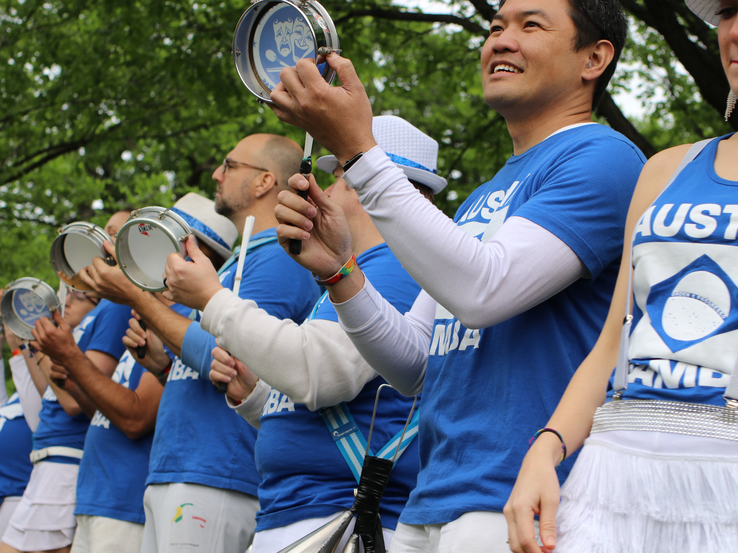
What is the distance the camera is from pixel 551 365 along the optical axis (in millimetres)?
1979

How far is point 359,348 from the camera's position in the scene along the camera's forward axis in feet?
7.95

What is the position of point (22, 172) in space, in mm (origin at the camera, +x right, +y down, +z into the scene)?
(-4338, -1310, 10190)

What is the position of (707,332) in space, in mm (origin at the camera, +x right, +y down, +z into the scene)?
(612, 102, 1464)

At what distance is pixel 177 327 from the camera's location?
3656mm

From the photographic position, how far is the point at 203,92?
796cm

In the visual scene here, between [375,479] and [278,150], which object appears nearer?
[375,479]

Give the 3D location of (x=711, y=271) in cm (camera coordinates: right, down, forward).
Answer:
(63, -1, 150)

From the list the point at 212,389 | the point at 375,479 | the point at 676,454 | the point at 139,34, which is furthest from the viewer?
the point at 139,34

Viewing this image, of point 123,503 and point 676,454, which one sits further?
point 123,503

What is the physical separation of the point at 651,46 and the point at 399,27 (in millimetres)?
3055

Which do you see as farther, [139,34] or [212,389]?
[139,34]

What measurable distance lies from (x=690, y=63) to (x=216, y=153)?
333 inches

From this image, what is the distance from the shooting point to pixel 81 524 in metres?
4.40

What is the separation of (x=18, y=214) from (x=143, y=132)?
336cm

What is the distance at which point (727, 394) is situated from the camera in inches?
54.7

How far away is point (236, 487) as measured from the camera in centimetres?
360

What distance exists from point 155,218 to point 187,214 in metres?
1.02

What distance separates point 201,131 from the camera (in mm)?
10975

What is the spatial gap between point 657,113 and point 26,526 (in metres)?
7.36

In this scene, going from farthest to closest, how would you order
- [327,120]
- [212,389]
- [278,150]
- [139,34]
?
[139,34] > [278,150] > [212,389] > [327,120]

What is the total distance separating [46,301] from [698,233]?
4.46 metres

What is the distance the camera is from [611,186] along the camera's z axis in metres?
2.00
